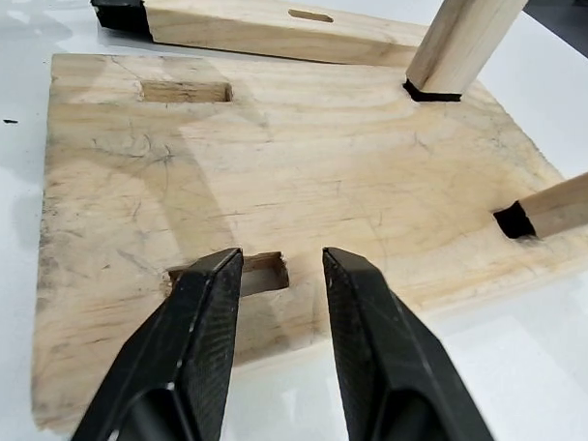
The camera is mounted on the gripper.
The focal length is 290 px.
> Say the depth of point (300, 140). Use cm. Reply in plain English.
Depth: 14.4 cm.
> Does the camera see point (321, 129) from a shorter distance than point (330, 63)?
Yes
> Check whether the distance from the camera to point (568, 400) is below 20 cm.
Yes
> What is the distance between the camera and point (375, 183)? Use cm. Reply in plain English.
Somewhere near 13.7 cm.
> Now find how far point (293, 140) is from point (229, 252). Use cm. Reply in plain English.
It's about 7.0 cm.
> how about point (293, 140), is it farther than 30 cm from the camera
No
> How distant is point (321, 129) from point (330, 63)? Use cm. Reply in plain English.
Estimated: 9.9 cm.
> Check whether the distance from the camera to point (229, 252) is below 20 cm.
Yes
